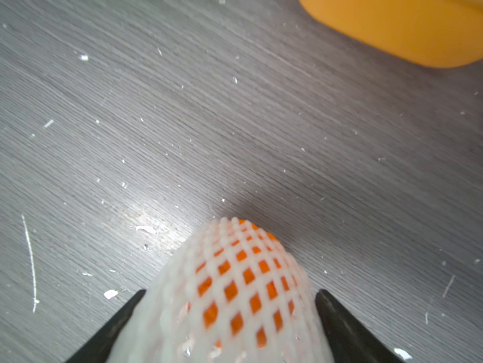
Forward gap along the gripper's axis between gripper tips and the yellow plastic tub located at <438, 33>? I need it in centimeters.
About 6.0 centimeters.
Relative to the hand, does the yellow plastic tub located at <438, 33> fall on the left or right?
Looks like right.
